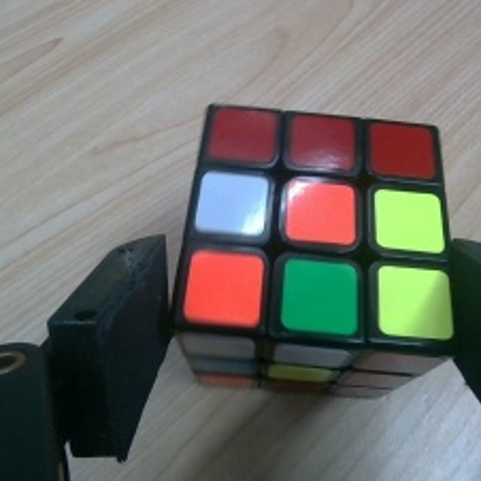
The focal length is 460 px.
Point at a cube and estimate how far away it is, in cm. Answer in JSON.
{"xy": [318, 239], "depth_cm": 9.0}
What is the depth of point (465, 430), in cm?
13.5
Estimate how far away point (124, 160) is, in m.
0.169
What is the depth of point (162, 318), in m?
0.094
